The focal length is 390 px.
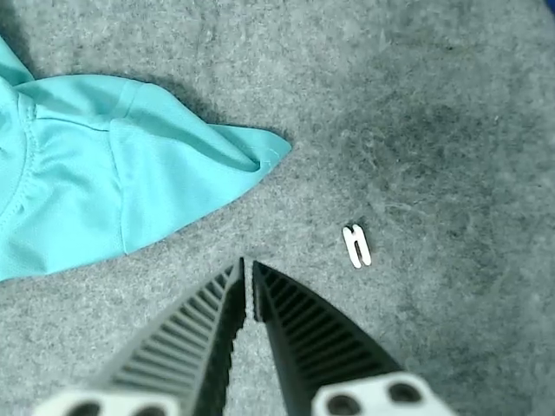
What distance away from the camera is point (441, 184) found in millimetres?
191

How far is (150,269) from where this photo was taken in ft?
0.693

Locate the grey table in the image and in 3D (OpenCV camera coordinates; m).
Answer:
[434, 104], at (0.077, -0.050, 0.188)

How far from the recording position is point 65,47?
203mm

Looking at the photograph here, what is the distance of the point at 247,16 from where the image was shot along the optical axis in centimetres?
19.3

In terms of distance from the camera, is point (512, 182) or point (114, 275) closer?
point (512, 182)

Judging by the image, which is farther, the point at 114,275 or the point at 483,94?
the point at 114,275

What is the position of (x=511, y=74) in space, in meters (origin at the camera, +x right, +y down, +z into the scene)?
(0.110, -0.063, 0.184)

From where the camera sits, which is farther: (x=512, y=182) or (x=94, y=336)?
(x=94, y=336)

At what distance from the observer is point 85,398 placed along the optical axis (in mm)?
73

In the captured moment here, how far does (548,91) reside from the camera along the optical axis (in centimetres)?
18.3

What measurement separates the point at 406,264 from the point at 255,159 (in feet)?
0.302

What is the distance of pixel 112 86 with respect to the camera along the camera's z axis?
192mm

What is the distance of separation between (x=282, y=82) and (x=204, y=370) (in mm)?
149

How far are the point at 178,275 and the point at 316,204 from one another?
8.3 centimetres

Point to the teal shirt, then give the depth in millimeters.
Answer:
(104,183), 197 millimeters

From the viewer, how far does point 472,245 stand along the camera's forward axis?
0.193 meters

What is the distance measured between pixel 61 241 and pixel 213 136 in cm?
9.7

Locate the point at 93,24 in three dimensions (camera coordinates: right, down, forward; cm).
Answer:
(-9.3, -9.4, 20.1)
